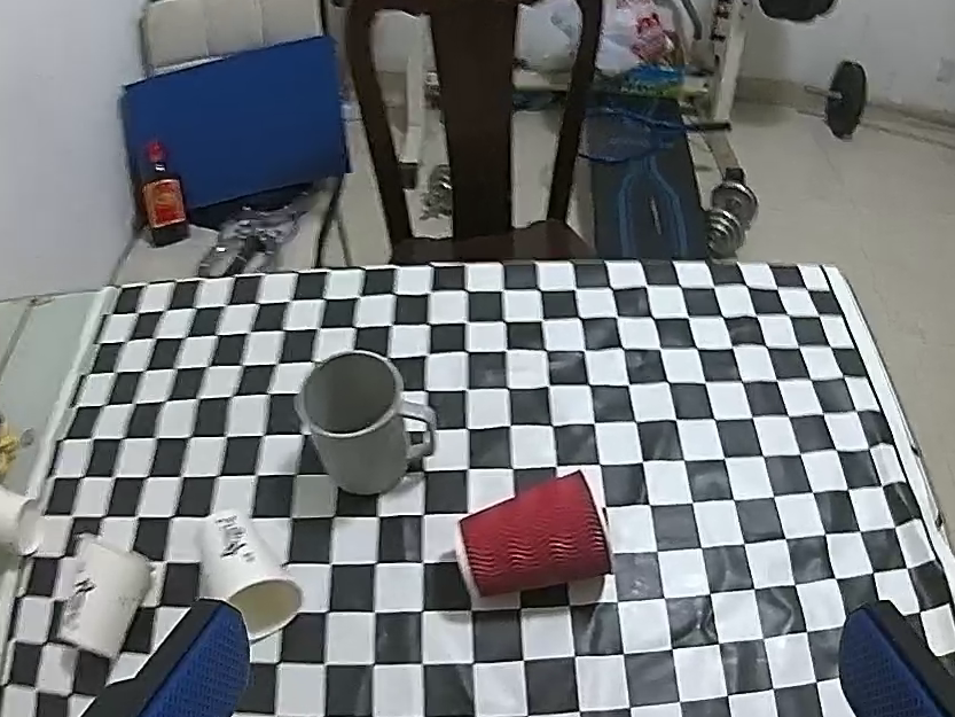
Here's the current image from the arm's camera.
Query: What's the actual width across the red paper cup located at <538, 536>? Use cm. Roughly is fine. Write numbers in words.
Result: Eight centimetres.
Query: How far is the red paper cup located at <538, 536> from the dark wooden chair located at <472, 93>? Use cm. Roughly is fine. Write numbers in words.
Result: Eighty-six centimetres.
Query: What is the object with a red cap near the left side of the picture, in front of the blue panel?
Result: It is a dark bottle with a red and orange label.
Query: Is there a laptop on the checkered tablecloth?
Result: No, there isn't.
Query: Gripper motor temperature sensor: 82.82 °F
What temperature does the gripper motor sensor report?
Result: The gripper motor sensor reports 82.82 °F.
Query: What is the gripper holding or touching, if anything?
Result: Nothing
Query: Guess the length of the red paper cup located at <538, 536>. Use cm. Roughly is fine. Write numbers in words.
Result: Eleven centimetres.
